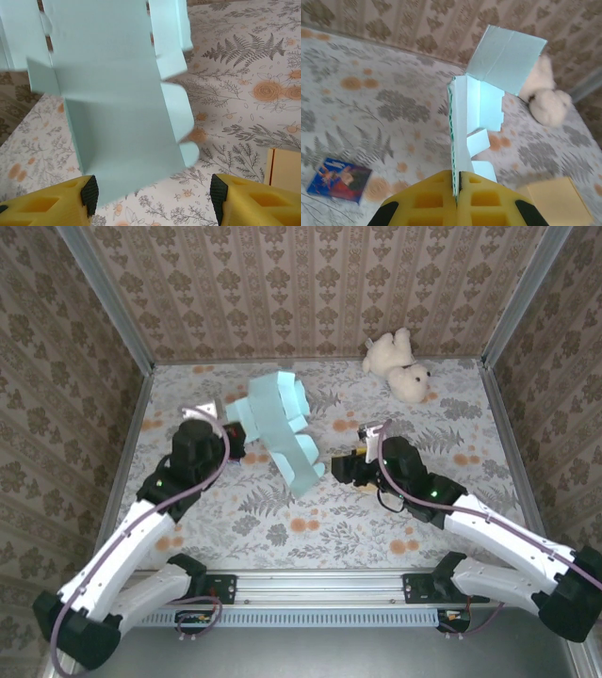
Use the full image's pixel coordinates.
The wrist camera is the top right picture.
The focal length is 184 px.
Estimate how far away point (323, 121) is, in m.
0.337
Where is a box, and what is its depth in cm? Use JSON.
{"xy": [482, 96], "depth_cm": 28.2}
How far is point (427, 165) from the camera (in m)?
0.370
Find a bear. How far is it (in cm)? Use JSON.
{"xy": [545, 99], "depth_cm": 53.5}
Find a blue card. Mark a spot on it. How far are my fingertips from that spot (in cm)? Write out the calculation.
Where the fingertips would meet: at (456, 180), depth ≈ 9.4 cm
Blue card: at (338, 178), depth ≈ 27.2 cm
Ahead = object depth - fingertip depth = 27.2 - 9.4 = 17.8 cm
Right of the fingertips ≈ -17.3 cm
Down from the fingertips ≈ 6.4 cm
Straight-line distance = √(ahead² + right² + down²) = √(17.8² + (-17.3)² + 6.4²) = 25.6 cm
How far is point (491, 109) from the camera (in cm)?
28.8
